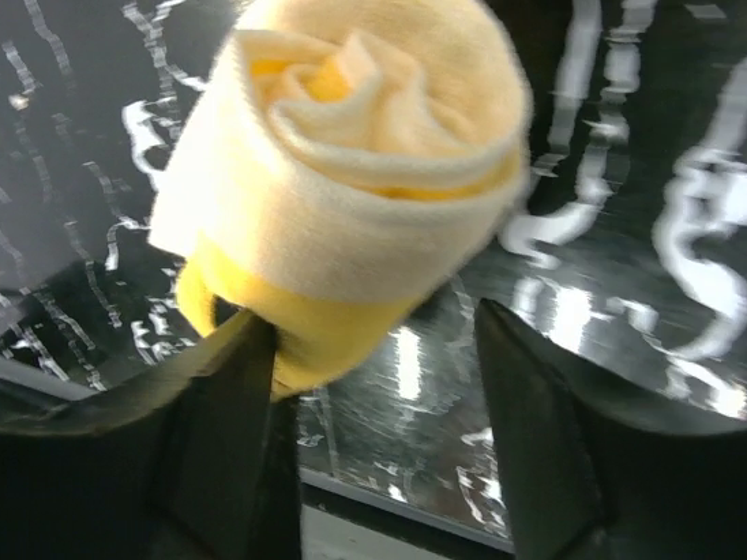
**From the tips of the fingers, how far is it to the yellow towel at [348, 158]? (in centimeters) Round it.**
roughly 6 centimeters

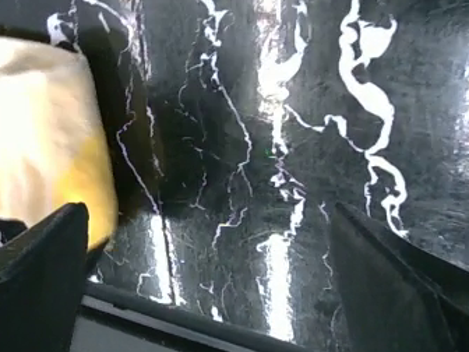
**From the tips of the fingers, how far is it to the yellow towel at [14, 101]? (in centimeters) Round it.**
roughly 19 centimeters

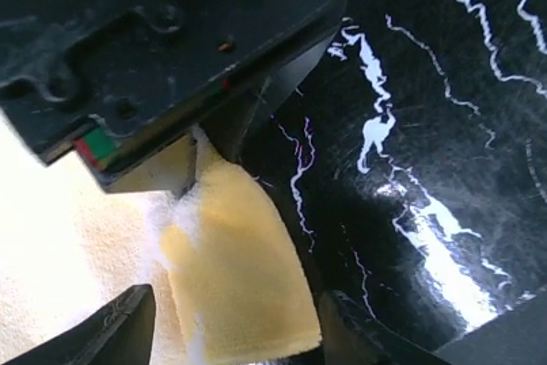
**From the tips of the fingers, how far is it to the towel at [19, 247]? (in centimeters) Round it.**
roughly 10 centimeters

